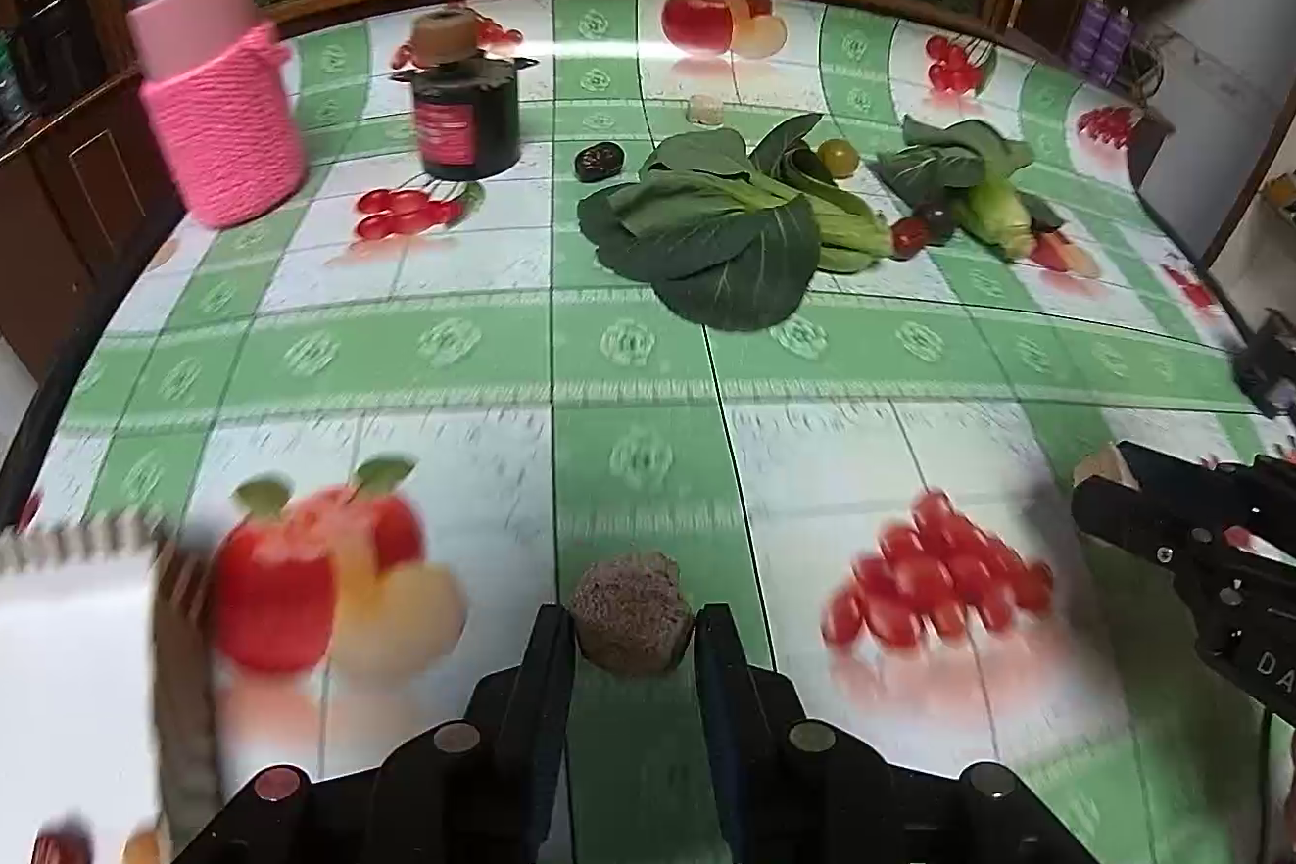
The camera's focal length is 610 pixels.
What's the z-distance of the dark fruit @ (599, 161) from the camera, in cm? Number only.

27.8

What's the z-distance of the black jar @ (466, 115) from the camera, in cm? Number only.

25.4

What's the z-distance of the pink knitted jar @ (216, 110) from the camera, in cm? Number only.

20.5

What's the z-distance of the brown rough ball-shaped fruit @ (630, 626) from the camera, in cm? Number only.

11.0

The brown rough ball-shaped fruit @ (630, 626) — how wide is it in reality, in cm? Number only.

2.2

